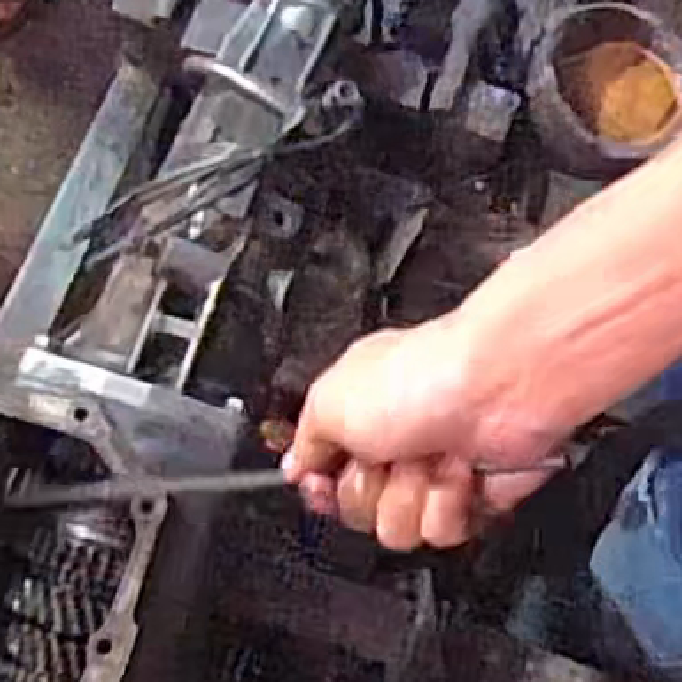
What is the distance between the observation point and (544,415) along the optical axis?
373 millimetres

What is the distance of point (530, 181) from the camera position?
2.597ft

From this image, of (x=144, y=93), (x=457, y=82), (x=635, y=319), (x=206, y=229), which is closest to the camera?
(x=635, y=319)

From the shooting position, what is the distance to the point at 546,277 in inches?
14.26

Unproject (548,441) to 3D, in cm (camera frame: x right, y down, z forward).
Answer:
(7.3, 3.4, 38.1)

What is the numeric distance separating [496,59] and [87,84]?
34.84 inches

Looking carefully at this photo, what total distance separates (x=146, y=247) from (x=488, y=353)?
27.3 centimetres

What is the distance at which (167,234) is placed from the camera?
0.592m

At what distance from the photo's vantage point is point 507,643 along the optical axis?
3.673 ft

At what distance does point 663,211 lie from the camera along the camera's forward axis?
343 mm

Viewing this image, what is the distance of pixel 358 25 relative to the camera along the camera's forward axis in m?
0.690

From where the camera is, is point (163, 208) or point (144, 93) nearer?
point (163, 208)

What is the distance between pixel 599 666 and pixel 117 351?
725mm

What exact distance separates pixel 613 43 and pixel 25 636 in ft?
1.845

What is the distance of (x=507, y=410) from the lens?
373 millimetres

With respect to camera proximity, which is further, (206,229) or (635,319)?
(206,229)

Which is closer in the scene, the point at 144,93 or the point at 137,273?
the point at 137,273

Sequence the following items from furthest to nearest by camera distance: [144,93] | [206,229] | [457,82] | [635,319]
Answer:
[144,93] → [457,82] → [206,229] → [635,319]

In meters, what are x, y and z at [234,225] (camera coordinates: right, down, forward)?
(-0.062, -0.068, 0.621)

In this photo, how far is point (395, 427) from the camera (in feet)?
1.268

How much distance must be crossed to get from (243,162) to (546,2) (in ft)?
0.944

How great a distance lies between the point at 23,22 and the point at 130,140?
2.608 ft

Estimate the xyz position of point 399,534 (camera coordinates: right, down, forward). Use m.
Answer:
(0.022, 0.070, 0.410)
